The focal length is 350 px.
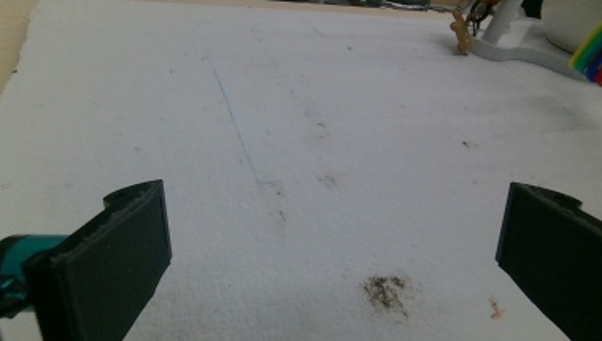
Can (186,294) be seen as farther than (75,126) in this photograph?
No

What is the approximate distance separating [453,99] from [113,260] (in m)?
0.321

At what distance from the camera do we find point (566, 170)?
0.269 m

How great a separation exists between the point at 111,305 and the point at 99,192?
0.129 m

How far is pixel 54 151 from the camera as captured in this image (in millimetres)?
186

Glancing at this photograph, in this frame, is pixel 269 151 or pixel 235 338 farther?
pixel 269 151

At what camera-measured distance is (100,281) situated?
2.37 inches

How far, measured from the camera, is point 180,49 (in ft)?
0.948

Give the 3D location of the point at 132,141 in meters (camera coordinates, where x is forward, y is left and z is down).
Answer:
(0.203, 0.099, -0.017)

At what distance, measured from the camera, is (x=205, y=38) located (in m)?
0.311

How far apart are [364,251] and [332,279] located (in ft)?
0.083

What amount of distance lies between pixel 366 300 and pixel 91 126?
184 mm

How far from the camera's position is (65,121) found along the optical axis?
204 millimetres

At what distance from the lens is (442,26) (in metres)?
0.467

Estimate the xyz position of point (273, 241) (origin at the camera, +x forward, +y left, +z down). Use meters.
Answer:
(0.172, 0.013, 0.036)

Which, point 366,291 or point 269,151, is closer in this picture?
point 366,291

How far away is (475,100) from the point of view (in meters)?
0.325

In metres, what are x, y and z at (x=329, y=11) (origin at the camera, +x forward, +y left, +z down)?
(0.421, -0.035, -0.193)

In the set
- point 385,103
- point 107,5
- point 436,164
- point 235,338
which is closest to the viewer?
point 235,338

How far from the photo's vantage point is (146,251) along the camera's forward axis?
0.251 feet

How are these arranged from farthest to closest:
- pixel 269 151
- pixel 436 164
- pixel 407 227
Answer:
pixel 436 164 → pixel 269 151 → pixel 407 227

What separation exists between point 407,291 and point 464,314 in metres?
0.029

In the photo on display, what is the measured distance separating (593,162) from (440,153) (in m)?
0.144
